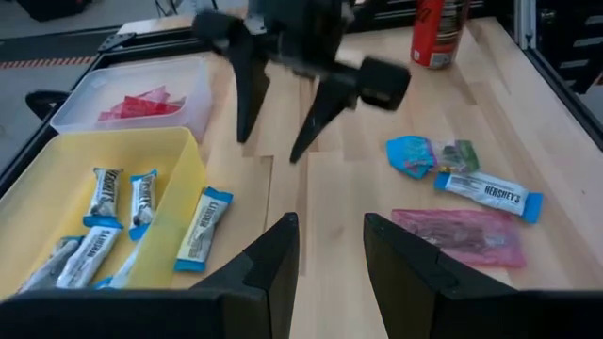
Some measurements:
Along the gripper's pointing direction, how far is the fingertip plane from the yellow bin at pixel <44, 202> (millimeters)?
~224 mm
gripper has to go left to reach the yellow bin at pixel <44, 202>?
Yes
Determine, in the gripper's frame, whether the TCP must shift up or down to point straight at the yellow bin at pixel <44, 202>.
Down
